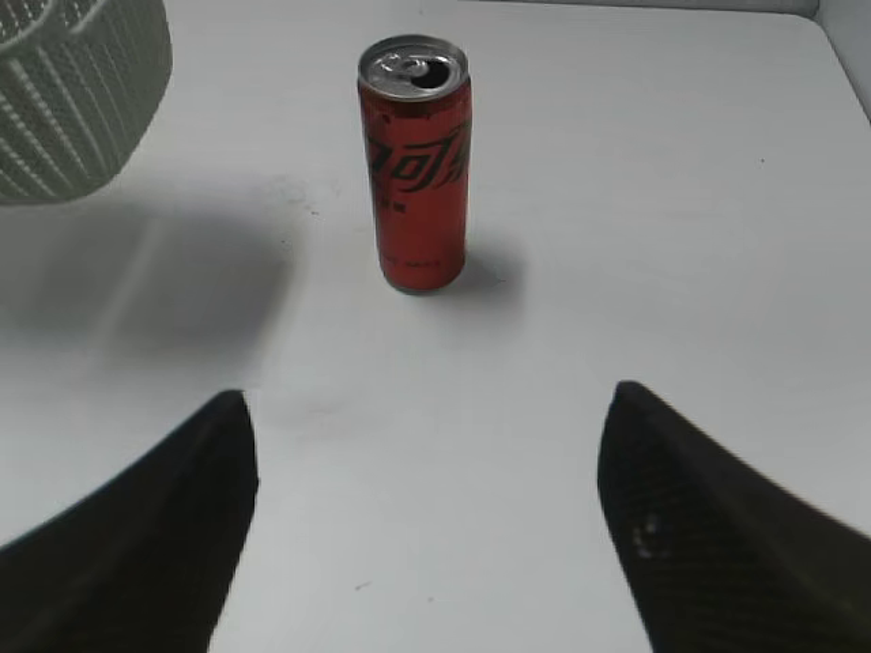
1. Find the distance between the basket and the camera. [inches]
~10.9 inches
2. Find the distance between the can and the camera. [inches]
~12.8 inches
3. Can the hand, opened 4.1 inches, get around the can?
yes
